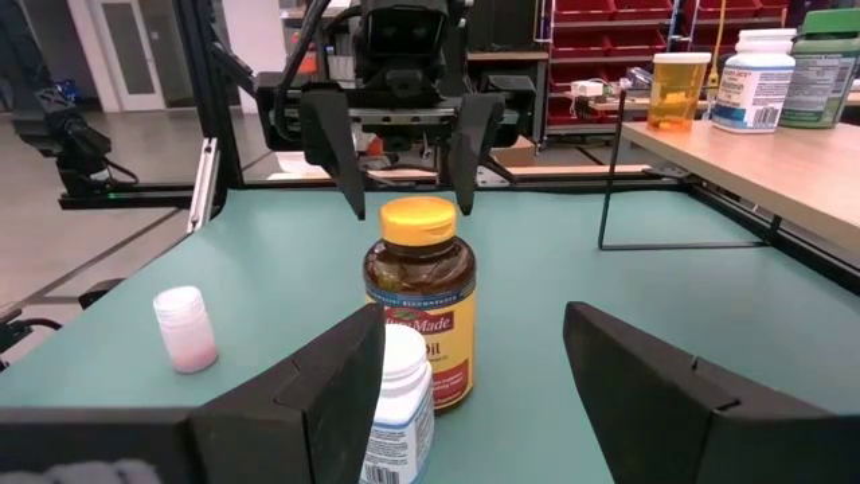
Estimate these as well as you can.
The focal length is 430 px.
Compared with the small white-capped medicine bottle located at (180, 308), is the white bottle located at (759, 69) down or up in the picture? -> up
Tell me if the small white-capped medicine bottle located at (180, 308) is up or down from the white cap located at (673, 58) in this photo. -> down
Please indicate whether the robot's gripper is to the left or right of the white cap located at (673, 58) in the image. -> left
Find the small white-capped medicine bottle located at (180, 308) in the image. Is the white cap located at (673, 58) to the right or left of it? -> right
